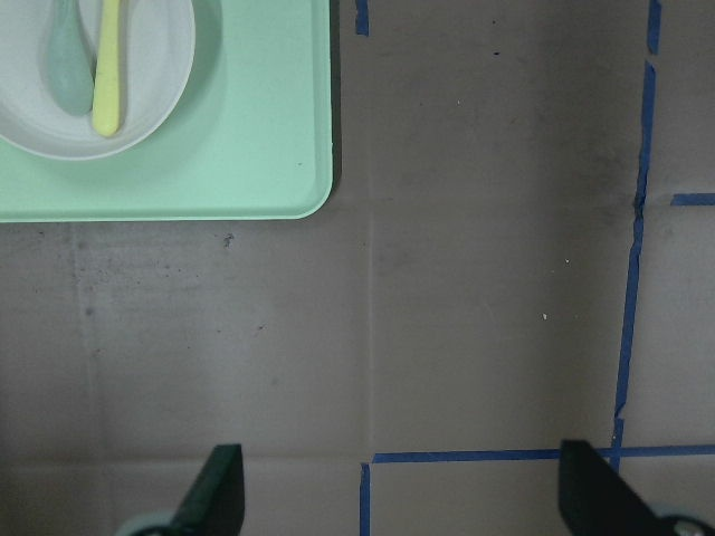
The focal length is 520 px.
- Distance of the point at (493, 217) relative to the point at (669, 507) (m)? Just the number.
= 0.337
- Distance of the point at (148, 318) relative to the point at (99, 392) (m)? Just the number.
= 0.083
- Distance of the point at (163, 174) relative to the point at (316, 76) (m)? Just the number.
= 0.148
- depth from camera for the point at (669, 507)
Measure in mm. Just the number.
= 498
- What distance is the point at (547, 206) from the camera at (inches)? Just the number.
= 17.3
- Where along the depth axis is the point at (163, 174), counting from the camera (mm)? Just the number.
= 426
